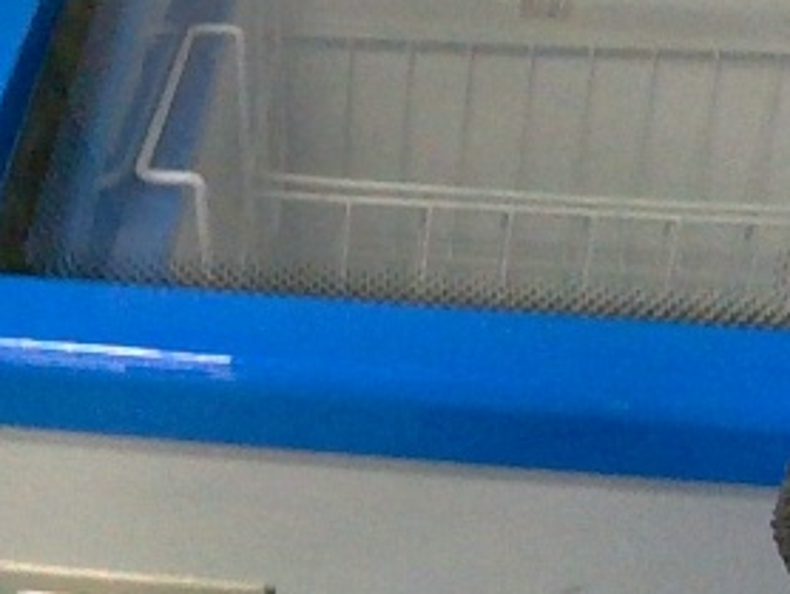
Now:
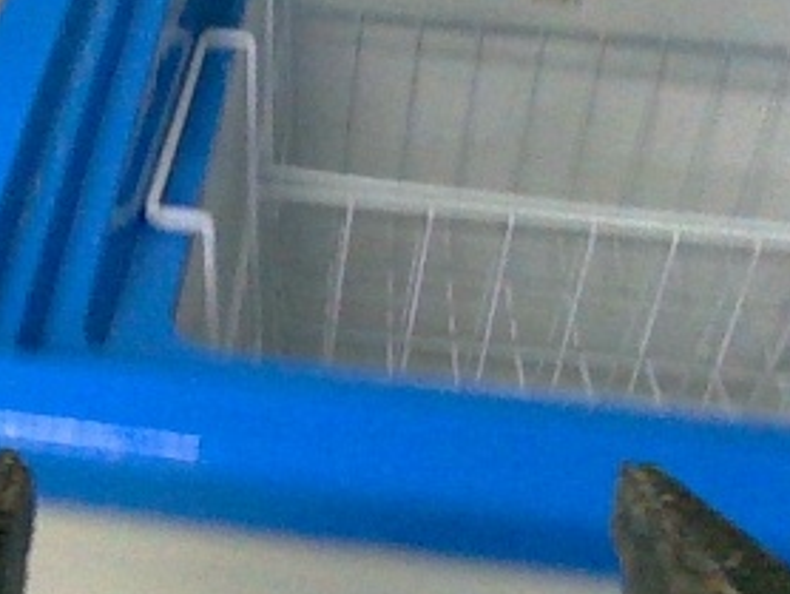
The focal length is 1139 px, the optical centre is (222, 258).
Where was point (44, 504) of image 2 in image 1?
[37, 441]
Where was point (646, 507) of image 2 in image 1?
on the gripper
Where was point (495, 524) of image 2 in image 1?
[502, 421]
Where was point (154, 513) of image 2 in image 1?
[150, 437]
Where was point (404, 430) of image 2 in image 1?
[402, 335]
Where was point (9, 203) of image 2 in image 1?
out of view
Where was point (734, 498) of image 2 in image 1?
[747, 384]
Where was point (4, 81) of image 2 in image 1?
out of view
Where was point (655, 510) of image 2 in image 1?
on the gripper
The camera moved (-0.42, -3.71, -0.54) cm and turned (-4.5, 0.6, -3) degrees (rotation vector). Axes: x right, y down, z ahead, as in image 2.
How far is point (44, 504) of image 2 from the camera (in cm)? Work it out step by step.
In image 1: (37, 441)
Lens distortion: small
Corrected for the turn = (37, 441) rotated by (4.5, -0.6, 3) degrees = (20, 340)
Disparity in y = 340 - 504 = -164 px
Pixels from centre = 340 - 258 = 82 px
Depth = (focal length × move down - pixels from centre × move ahead) / disparity = (1139 × (-3.71) - 82 × (-0.54)) / (-164) = (-4225.69 - (-44.28)) / (-164) = -4181.41 / (-164) = 25.5 cm
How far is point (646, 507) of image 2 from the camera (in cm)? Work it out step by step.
In image 1: it moves with the camera, so can't triangulate
Estimated depth ≈ 9.3 cm
